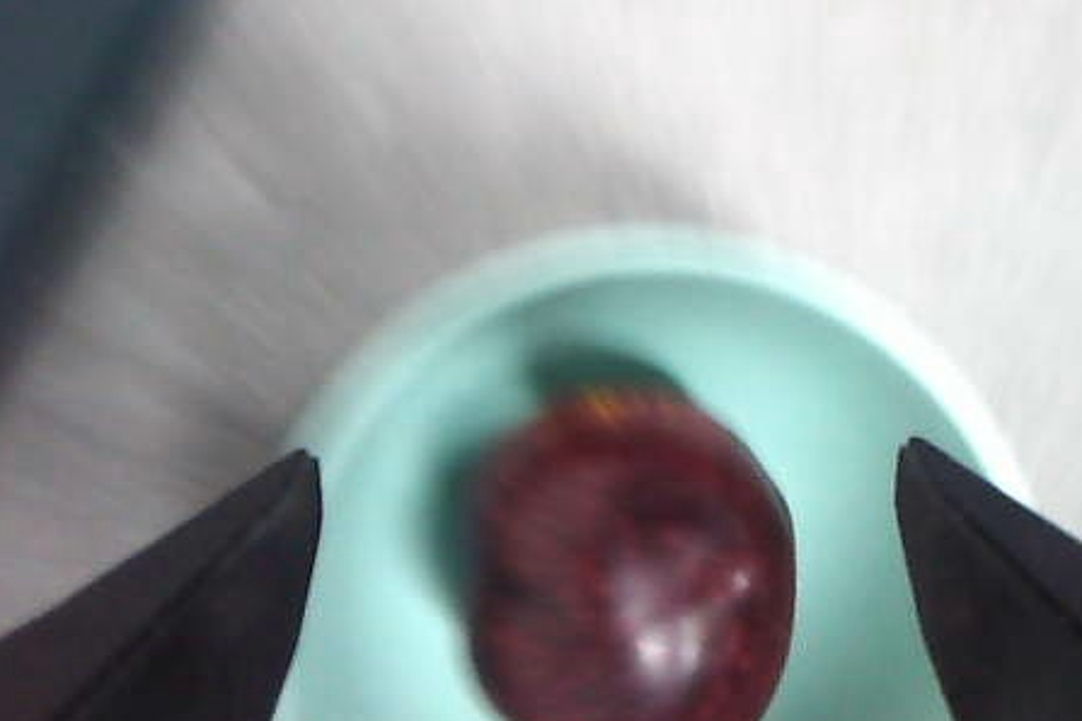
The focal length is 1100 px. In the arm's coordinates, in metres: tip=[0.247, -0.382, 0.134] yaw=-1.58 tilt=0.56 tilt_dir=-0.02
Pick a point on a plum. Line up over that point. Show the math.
Plum: at (632, 581)
Where the gripper would land: (618, 464)
Gap right in the picture ≈ 0.002 m
Gap up in the picture ≈ -0.017 m
Picture right, in the arm's axes = (cos(yaw), sin(yaw)) = (cos(-1.58), sin(-1.58)) = (-0.009, -1.000)
Picture up, in the arm's axes = (-sin(yaw), cos(yaw)) = (1.000, -0.009)
Move = gap right × picture right + gap up × picture up = 0.002 × (-0.009, -1.000) + (-0.017) × (1.000, -0.009) = (-0.017, -0.002) m
New position = tip + move = (0.247, -0.382) + (-0.017, -0.002) = (0.230, -0.384) m
Length of the move = √((-0.017)² + (-0.002)²) = 0.017 m
Lined up already (within 0.02 m)? 0.017 < 0.02, so yes
